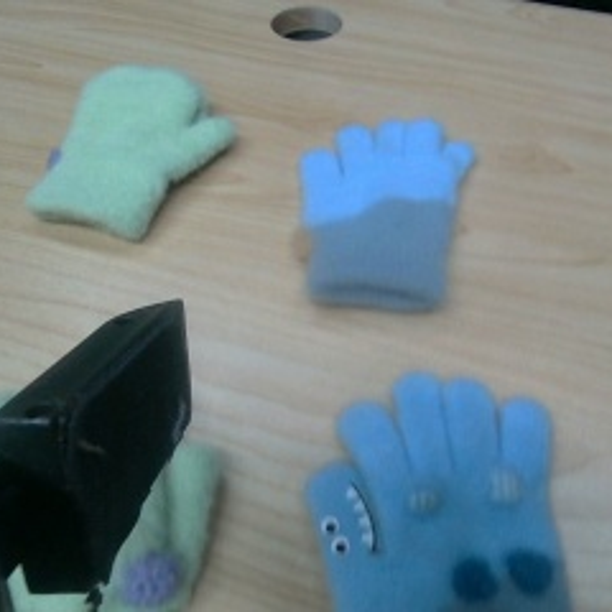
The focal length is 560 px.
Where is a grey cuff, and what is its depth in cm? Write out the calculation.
Position in the image: (386, 212)
Endpoints: (312, 255), (444, 255)
Apparent span = 444 - 312 = 132 px
Actual span ≈ 5.7 cm
Distance = focal length * actual span / apparent span = 560 * 5.7 / 132 = 24.2 cm
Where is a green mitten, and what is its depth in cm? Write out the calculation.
Position in the image: (128, 146)
Endpoints: (57, 221), (190, 80)
Apparent span = sqrt((190 - 57)^2 + (221 - 80)^2) = 194 px
Actual span ≈ 10.1 cm
Distance = focal length * actual span / apparent span = 560 * 10.1 / 194 = 29.2 cm
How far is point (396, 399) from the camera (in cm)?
20.5
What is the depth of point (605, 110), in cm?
32.8
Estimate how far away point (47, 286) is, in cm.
24.1
